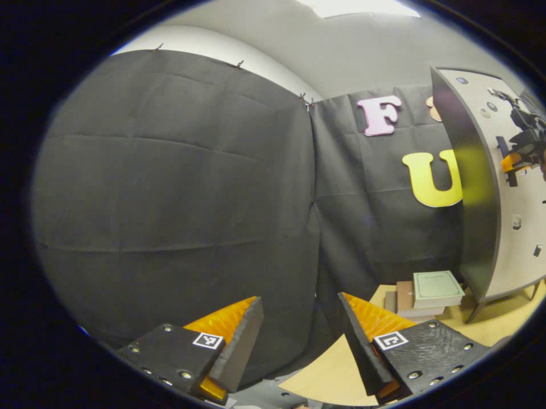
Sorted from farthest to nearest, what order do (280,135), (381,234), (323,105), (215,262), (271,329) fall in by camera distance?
(323,105) → (280,135) → (381,234) → (271,329) → (215,262)

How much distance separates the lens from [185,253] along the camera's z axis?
52.6 centimetres

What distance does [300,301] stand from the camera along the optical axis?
2.764 ft

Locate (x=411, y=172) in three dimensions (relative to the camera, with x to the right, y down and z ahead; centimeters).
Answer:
(71.7, -19.6, 73.7)

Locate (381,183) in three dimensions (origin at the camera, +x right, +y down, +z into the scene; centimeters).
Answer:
(58.4, -13.2, 85.0)

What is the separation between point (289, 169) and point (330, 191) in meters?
0.287

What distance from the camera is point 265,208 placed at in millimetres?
805

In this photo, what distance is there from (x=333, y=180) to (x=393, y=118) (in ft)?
2.011

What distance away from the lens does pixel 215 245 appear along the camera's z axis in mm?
611

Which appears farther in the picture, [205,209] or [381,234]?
[381,234]

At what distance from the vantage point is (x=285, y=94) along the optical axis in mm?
1051

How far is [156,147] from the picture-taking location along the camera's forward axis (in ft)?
1.611

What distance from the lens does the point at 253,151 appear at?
0.799 metres

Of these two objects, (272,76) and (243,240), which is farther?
(272,76)

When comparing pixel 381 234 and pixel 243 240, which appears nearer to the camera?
pixel 243 240

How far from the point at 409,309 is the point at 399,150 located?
2.941ft

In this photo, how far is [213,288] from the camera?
56.6 cm

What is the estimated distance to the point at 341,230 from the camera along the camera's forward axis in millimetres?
974

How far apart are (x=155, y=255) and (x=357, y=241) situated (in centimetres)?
95.7

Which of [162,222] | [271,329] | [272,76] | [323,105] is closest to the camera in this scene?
[162,222]

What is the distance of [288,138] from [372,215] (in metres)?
0.694

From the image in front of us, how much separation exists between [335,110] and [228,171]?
3.073 ft

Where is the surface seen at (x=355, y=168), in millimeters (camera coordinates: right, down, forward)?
(469, -242, 954)
